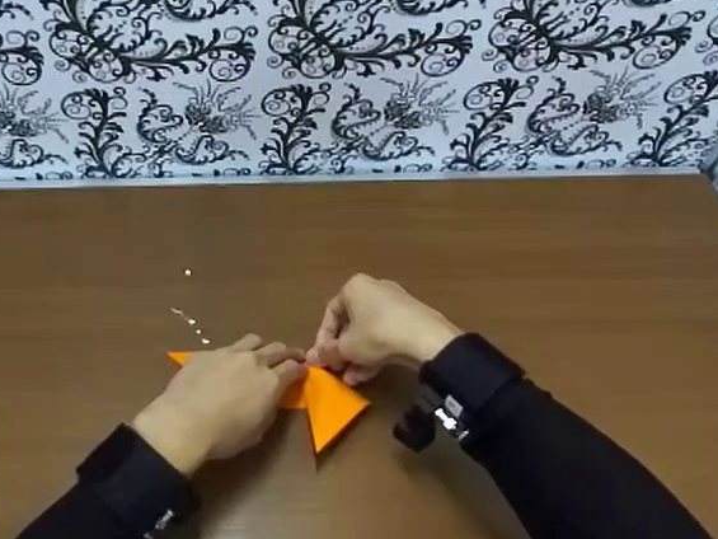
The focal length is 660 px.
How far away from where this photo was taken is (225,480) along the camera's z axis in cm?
57.6

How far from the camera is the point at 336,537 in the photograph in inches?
21.87

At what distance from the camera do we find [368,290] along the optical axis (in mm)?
626

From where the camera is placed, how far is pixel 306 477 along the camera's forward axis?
1.938ft

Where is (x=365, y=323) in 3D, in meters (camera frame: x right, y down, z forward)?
(0.004, 0.049, 0.601)

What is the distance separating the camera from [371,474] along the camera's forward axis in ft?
1.984

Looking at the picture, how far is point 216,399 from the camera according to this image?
1.674 feet

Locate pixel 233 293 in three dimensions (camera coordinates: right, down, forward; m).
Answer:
(-0.136, 0.027, 0.717)

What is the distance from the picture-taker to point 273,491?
1.893 feet

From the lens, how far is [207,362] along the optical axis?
1.793 feet

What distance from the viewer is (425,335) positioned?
22.08 inches

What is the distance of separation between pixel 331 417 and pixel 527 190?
47.5 cm

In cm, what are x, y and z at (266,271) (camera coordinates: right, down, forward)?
(-10.4, 0.3, 74.7)
